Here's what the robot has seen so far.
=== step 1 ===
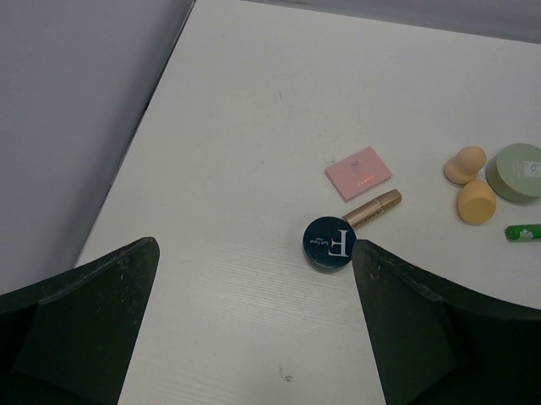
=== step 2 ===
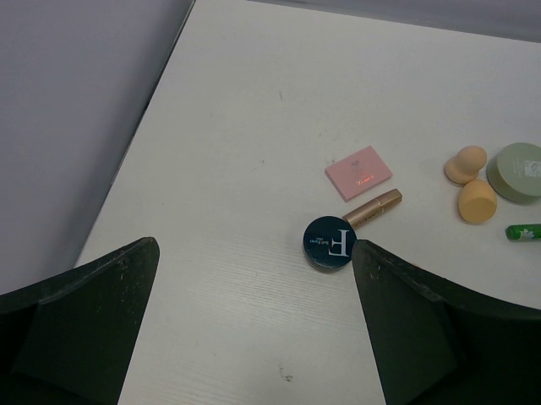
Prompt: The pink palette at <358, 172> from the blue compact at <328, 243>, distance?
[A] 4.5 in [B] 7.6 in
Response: A

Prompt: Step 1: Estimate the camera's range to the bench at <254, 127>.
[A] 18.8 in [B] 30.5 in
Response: A

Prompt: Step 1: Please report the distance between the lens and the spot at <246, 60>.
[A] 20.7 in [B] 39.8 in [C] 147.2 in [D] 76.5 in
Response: A

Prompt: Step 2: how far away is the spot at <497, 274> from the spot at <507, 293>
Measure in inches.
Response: 0.9 in.

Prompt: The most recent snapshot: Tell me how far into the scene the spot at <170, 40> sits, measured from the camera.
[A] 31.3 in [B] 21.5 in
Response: B

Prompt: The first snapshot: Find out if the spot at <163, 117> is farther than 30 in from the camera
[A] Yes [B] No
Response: B

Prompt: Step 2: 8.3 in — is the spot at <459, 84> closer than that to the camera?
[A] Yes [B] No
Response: B

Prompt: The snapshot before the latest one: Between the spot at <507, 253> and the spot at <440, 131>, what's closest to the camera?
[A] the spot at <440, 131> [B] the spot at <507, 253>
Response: B

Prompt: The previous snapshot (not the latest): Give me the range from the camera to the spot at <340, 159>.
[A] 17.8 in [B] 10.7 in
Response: A

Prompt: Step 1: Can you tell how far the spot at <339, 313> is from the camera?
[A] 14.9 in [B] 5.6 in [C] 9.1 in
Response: A

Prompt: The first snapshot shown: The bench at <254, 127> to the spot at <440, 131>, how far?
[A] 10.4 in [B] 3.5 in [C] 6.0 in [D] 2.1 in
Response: A

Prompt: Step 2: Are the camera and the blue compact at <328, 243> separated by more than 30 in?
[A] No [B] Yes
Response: A

